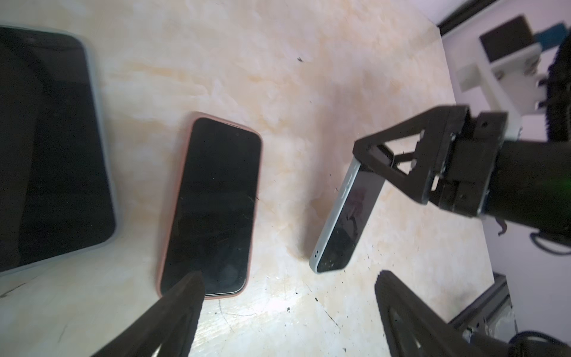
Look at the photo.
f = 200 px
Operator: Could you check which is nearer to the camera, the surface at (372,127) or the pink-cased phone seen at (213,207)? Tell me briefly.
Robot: Going with the pink-cased phone seen at (213,207).
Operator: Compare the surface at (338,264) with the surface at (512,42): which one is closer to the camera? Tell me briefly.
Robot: The closer one is the surface at (512,42).
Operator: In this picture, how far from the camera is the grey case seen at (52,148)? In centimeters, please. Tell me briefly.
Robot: 13.5 cm.
